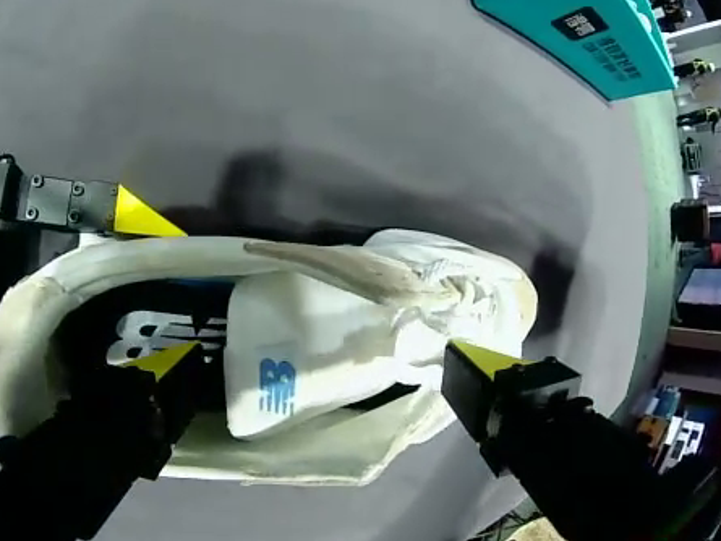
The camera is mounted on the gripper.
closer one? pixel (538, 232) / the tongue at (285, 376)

The tongue at (285, 376).

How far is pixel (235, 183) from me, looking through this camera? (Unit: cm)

17.2 cm.

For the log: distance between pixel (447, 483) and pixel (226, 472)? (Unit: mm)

272 mm.

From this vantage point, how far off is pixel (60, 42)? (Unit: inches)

4.2 in.

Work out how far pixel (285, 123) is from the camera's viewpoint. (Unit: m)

0.181 m.

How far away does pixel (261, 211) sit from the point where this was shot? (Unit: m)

0.180 m.

